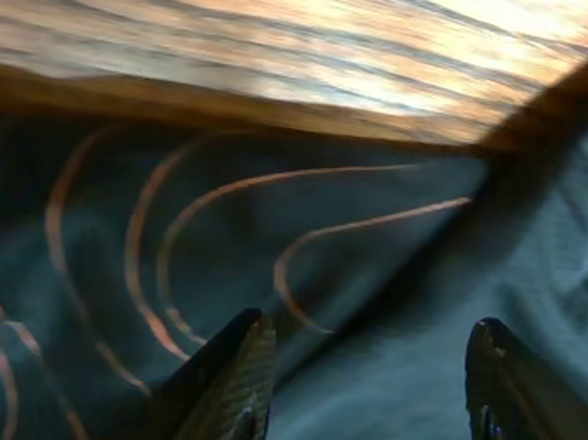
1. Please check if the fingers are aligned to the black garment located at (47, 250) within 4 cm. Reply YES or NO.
NO
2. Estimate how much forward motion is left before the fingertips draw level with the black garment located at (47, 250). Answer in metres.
Estimated 0.006 m.
